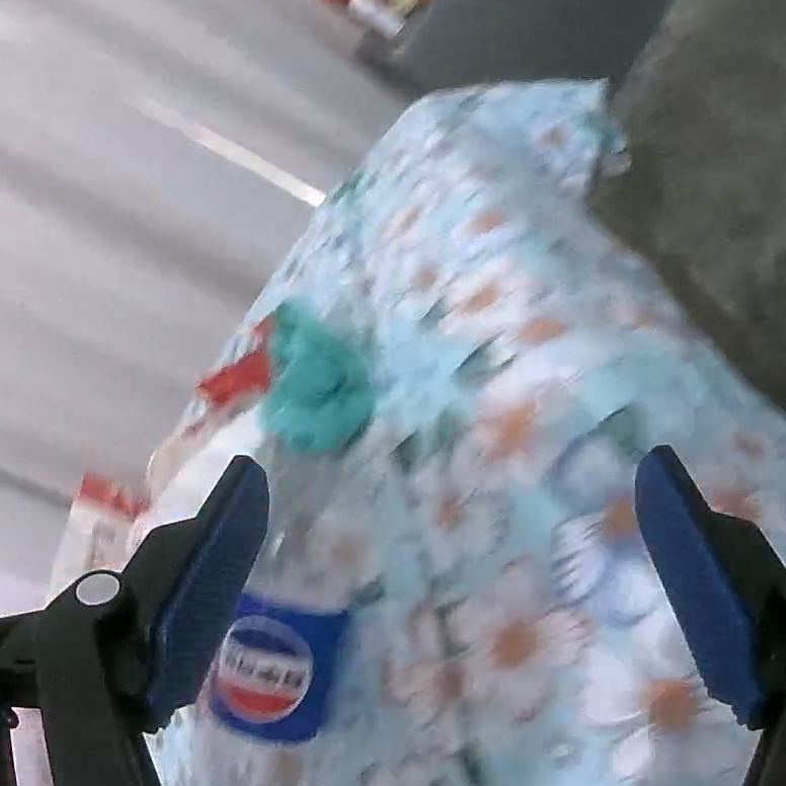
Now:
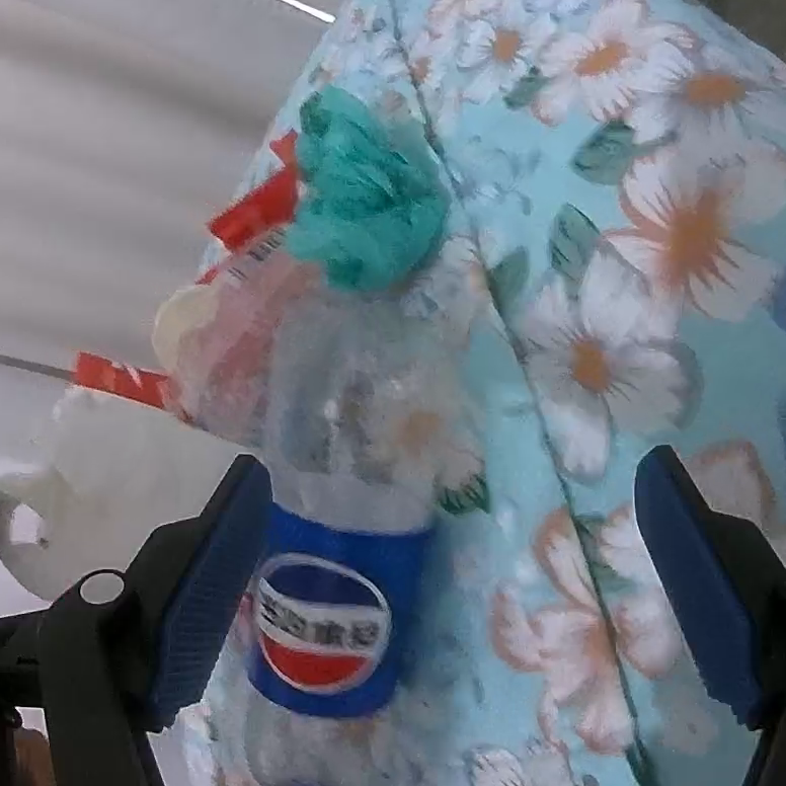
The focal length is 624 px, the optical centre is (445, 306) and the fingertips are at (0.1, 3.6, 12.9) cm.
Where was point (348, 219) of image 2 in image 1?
[303, 404]
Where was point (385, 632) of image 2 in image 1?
[309, 676]
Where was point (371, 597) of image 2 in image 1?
[302, 651]
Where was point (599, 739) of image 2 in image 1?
[444, 749]
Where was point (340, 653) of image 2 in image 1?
[277, 692]
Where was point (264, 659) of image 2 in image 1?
[222, 699]
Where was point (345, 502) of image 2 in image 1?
[289, 593]
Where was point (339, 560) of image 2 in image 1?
[283, 622]
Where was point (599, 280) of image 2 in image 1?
[461, 455]
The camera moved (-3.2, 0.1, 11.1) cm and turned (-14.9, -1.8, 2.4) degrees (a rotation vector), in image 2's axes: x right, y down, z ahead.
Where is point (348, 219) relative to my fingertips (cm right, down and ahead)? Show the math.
Same point in image 1: (303, 404)
Lens distortion: too large to triangulate
Estimated depth ≈ 23.9 cm
Right of the camera = (x - centre x) * depth / focal length = (348 - 445) * 23.9 / 624 = -3.7 cm
Down from the camera = (y - centre y) * depth / focal length = (219 - 306) * 23.9 / 624 = -3.3 cm
From the fingertips = (right, down, depth) - fingertips = (-3.7, -3.3, 23.9) - (0.1, 3.6, 12.9) = (-3.8, -6.9, 11.0) cm
Between the fingers? no
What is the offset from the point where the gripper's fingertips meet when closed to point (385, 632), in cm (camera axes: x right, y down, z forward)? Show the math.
Same point in image 1: (309, 676)
Lens distortion: too large to triangulate
Estimated depth ≈ 19.0 cm
Right of the camera ≈ -2.0 cm
Down from the camera ≈ 11.0 cm
From the fingertips = (right, down, depth) - fingertips = (-2.0, 11.0, 19.0) - (0.1, 3.6, 12.9) = (-2.1, 7.4, 6.1) cm
Between the fingers? no
